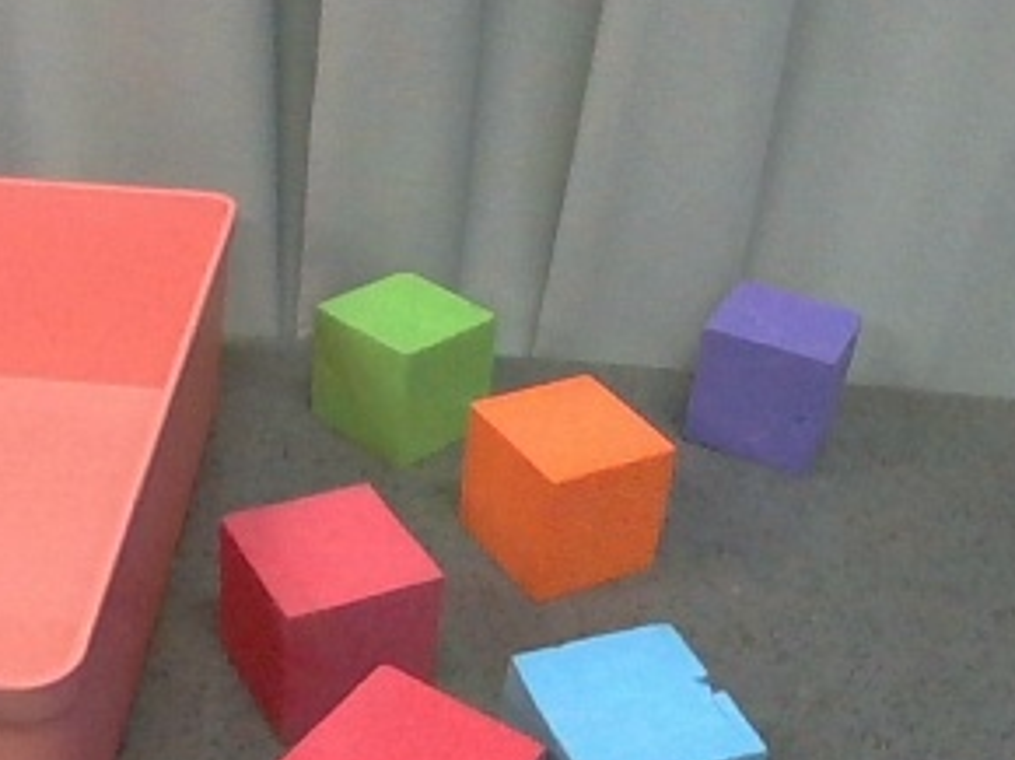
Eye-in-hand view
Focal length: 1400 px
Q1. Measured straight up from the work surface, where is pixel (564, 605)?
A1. 0.0 cm

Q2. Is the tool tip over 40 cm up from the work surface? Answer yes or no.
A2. No

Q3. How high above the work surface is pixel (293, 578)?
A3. 5.8 cm

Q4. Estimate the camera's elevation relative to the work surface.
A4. 34.6 cm

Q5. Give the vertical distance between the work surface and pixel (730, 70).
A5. 16.2 cm

